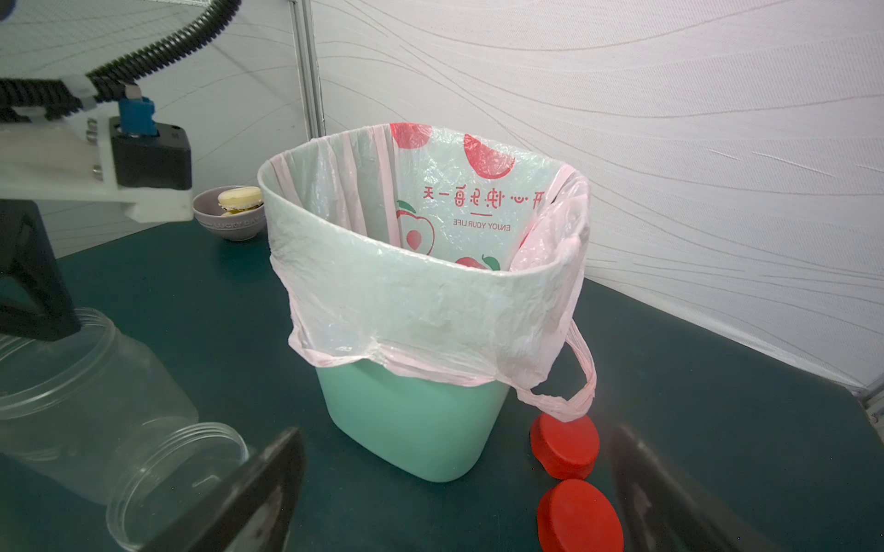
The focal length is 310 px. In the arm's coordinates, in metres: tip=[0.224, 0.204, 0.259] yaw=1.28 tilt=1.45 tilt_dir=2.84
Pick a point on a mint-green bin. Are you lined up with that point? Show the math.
Mint-green bin: pixel (410, 431)
Going straight down, the gripper lands: below the picture
Offset right in the picture ≈ -0.018 m
Offset up in the picture ≈ 0.098 m
Picture right, in the arm's axes = (cos(yaw), sin(yaw)) = (cos(1.28), sin(1.28)) = (0.287, 0.958)
Picture up, in the arm's axes = (-sin(yaw), cos(yaw)) = (-0.958, 0.287)
Move = offset right * picture right + offset up * picture up = -0.018 * (0.287, 0.958) + 0.098 * (-0.958, 0.287) = (-0.099, 0.011) m
Goal = tip + move = (0.224, 0.204) + (-0.099, 0.011) = (0.125, 0.215) m
Length of the move = sqrt((-0.099)^2 + 0.011^2) = 0.100 m
Lined up (within 0.02 m)? 0.100 >= 0.02, so no
